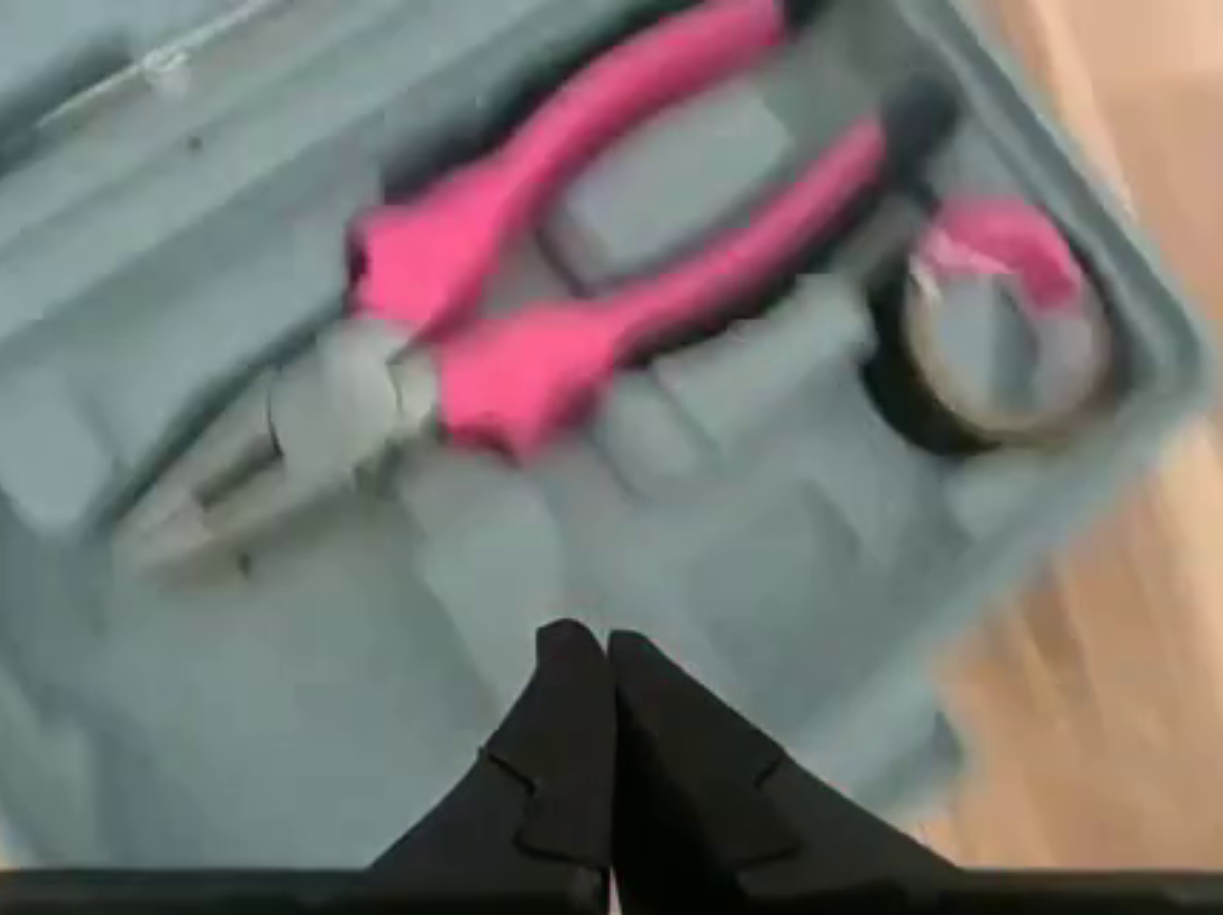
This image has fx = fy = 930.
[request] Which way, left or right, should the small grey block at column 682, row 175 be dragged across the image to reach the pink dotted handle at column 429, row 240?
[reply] Left
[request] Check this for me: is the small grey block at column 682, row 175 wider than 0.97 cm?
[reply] Yes
